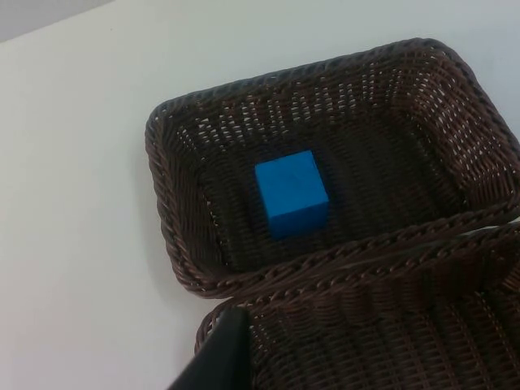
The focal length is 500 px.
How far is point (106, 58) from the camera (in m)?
0.562
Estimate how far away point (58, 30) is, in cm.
58.6
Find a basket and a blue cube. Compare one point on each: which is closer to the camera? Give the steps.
Basket: pixel (414, 149), depth ≈ 47.5 cm
Blue cube: pixel (295, 198), depth ≈ 39.4 cm
Compare the depths: 39.4 < 47.5
Answer: blue cube
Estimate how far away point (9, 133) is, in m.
0.516
